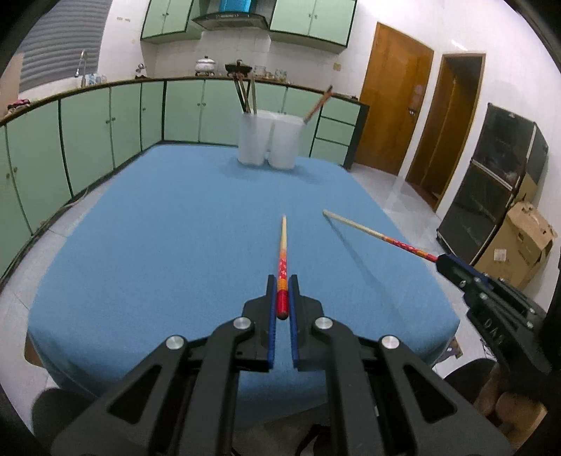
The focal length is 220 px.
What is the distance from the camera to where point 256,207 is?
0.35 metres

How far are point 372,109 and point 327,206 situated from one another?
8.618ft

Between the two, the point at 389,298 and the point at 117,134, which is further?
the point at 117,134

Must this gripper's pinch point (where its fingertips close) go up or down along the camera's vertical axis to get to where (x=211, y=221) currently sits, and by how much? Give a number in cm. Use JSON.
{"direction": "up", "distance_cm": 4.7}

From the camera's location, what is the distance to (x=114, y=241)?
0.22 meters

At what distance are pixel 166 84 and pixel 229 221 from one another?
2.37 metres

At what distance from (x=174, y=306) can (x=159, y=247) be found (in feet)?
0.30

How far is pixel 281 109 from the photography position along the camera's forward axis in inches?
74.42

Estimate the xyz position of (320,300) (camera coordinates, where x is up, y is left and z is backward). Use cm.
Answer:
(-7.7, -4.3, -22.5)

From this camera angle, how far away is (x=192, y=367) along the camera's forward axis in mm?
62

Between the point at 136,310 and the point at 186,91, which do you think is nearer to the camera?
the point at 136,310

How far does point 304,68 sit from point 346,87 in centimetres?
56.5

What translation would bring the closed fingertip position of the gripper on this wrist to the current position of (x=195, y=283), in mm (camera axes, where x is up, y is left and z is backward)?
(-22, 91, -79)

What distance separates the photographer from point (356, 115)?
1873 mm

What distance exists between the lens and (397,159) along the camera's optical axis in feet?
8.70

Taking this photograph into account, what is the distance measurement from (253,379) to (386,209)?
72.43 inches

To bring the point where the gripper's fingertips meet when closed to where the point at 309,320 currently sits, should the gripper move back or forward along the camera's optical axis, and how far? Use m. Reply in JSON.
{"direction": "back", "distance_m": 0.045}

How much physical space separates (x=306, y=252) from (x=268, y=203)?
0.404 feet

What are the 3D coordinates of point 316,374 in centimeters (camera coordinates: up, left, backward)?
(-12.7, -3.0, -15.6)

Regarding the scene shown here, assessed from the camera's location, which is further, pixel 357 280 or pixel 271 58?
pixel 271 58

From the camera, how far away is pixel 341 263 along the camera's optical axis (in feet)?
0.91

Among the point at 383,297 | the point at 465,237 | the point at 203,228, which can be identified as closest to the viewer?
the point at 383,297

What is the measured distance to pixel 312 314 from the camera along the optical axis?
9.0 centimetres

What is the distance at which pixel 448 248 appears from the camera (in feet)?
4.35

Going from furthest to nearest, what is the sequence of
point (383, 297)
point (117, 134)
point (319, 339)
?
point (117, 134) → point (383, 297) → point (319, 339)

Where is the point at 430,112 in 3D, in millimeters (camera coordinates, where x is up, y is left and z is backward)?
(1560, -1978, -2048)

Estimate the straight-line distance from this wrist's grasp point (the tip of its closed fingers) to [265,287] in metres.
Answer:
0.10
